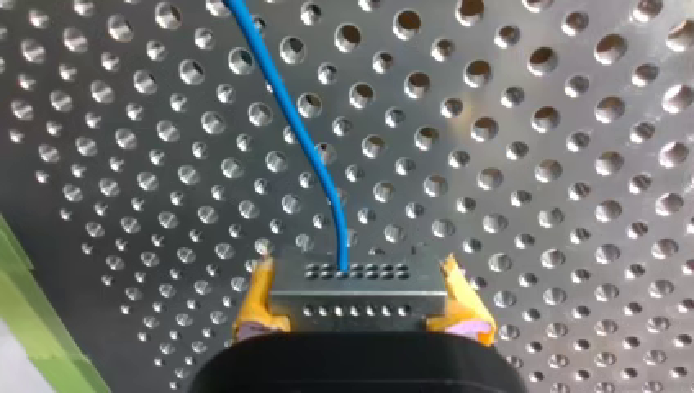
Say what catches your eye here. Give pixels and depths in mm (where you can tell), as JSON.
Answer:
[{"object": "blue cable", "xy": [307, 147]}, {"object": "small metal connector", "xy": [357, 301], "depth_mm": 114}]

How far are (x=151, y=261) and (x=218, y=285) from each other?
0.04 meters

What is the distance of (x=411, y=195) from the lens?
194mm

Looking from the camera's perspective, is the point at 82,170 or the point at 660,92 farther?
the point at 82,170

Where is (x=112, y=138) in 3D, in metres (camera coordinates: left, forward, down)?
(0.097, 0.203, -0.030)

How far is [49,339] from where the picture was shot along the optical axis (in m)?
0.29

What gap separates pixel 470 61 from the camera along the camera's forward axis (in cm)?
16.3

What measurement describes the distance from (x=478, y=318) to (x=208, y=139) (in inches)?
5.12

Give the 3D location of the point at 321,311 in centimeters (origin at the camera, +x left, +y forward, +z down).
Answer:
(0.6, 11.6, 2.4)

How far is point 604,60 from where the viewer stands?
0.16 metres

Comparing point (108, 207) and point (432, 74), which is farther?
point (108, 207)

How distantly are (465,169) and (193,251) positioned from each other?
0.424ft

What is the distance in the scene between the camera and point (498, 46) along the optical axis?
15.9cm

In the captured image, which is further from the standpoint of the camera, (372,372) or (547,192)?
(547,192)

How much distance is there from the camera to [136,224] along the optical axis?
0.23 metres

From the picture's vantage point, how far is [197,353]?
0.888 ft

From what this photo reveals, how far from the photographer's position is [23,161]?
0.715ft

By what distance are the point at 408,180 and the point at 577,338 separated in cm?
10.7
